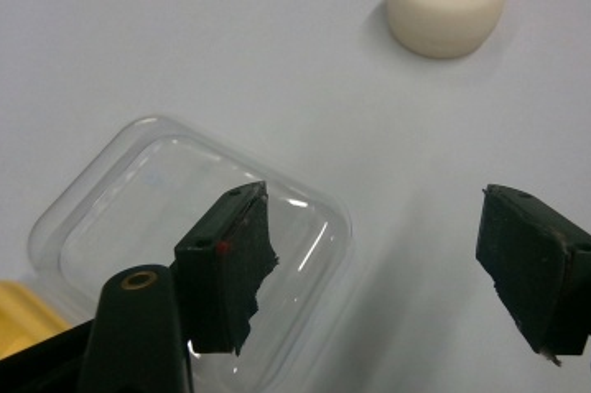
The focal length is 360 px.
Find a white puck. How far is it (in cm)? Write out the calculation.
Pixel: (443, 25)
Edges: (389, 29), (493, 29)
Span in the image = 493 - 389 = 104 px
Physical span: about 5.8 cm
Depth = focal length * physical span / span in the image = 360 * 5.8 / 104 = 20.1 cm
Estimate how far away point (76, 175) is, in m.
0.196
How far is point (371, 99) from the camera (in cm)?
20.4
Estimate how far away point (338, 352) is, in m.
0.154
